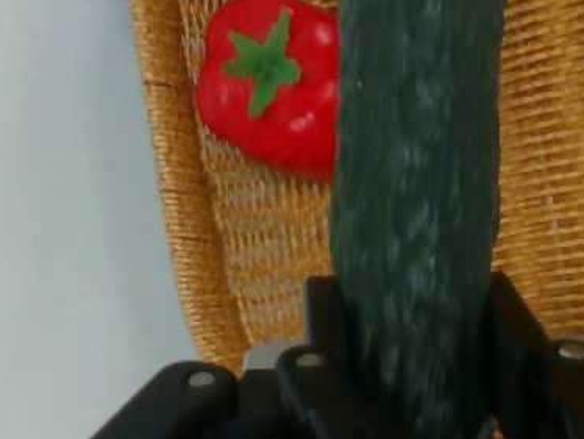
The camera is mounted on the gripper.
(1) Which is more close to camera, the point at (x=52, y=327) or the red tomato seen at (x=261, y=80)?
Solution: red tomato seen at (x=261, y=80)
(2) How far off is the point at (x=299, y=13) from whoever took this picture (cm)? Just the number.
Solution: 36.2
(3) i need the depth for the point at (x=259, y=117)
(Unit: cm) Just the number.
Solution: 36.6
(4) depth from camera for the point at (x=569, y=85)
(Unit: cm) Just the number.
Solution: 36.3
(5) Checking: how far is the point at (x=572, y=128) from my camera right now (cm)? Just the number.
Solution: 36.2
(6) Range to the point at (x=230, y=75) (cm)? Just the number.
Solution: 37.1
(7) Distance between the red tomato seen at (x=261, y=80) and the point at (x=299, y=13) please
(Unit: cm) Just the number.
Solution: 2.9
